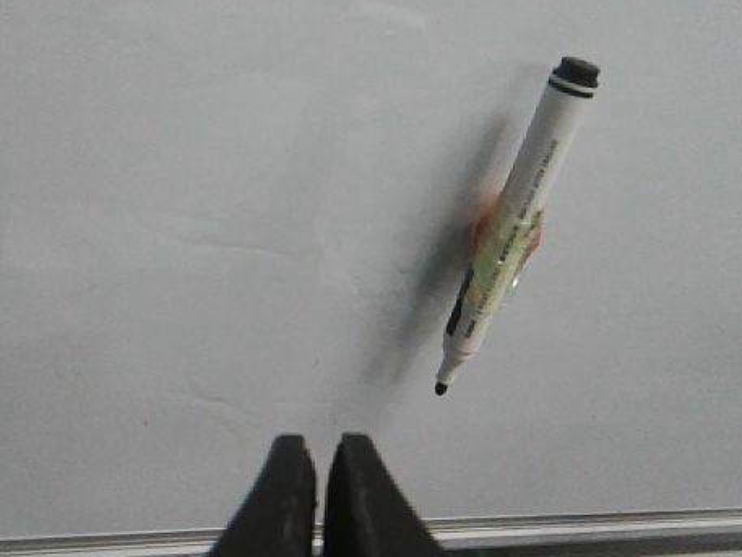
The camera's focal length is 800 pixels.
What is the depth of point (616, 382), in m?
0.369
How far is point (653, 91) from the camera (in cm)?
27.6
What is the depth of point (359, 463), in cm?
10.1
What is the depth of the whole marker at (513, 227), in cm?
26.7
